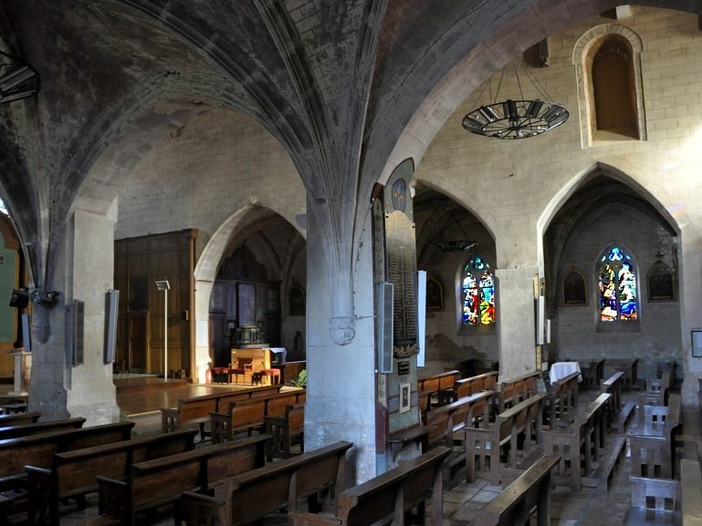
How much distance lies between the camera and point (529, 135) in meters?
11.4

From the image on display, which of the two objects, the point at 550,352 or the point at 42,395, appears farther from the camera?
the point at 550,352

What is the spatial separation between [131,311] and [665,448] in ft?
48.6

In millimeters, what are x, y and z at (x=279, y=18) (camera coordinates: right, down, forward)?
(-674, -2313, 5981)

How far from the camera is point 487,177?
13921 mm

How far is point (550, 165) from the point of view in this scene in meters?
13.4

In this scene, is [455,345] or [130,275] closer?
[130,275]

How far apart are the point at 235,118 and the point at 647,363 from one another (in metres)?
13.2

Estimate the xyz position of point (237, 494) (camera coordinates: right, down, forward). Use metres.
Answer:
(-0.69, 1.42, 3.86)

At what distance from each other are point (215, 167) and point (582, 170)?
892 centimetres

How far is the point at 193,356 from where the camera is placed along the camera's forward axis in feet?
53.3

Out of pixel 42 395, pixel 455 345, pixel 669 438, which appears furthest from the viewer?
pixel 455 345

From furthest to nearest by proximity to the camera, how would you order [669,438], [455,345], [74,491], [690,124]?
[455,345]
[690,124]
[669,438]
[74,491]

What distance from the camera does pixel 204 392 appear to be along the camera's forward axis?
13.7 meters

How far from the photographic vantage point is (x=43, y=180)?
28.4 ft

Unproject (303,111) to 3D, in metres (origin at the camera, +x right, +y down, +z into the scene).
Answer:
(-0.48, -1.52, 6.34)

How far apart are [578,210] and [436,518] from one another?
15524mm

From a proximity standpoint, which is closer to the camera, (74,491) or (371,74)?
(74,491)

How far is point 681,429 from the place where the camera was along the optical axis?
914 centimetres

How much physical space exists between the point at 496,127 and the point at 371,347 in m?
7.67

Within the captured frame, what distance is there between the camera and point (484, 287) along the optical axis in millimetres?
20863

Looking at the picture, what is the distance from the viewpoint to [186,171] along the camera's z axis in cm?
1697

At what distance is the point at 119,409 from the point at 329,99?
18.3 ft
